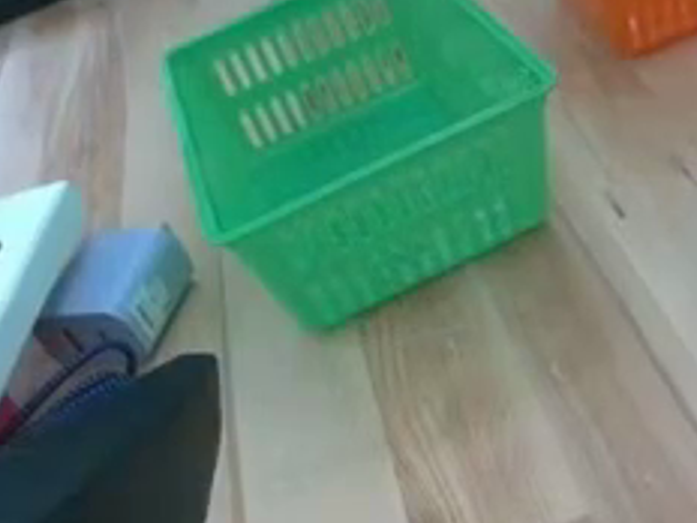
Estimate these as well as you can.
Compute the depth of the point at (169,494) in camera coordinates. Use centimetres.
9.4cm.
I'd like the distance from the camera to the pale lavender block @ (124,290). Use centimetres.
33.7cm.
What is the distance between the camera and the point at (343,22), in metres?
0.400m.
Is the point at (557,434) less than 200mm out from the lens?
Nope.
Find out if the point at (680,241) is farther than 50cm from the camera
Nope.
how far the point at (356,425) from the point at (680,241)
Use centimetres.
11.3cm.
